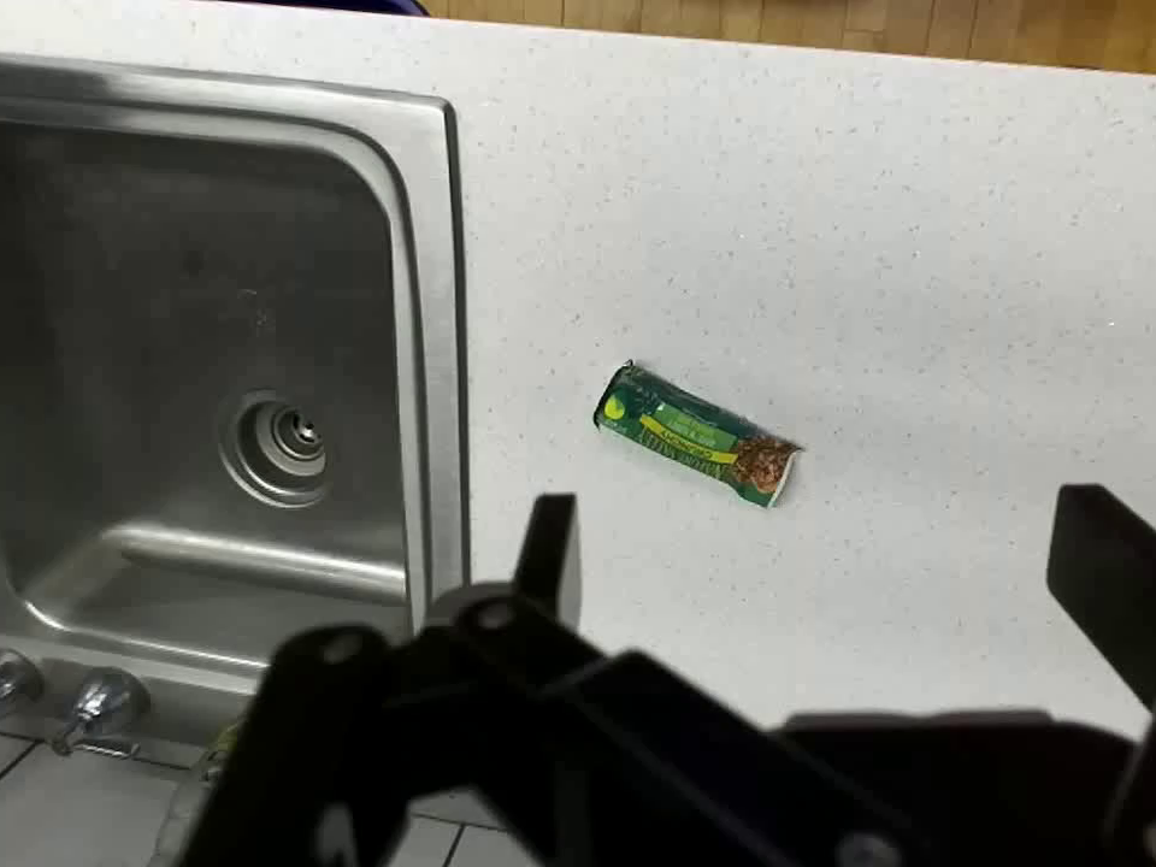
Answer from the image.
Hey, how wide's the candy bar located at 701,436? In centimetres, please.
4.3cm
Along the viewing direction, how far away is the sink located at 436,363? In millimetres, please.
583mm
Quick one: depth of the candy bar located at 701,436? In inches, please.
21.7in
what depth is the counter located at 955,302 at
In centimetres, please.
51.7cm
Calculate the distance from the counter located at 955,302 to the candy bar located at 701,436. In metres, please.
0.171m
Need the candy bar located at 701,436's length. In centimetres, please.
13.0cm
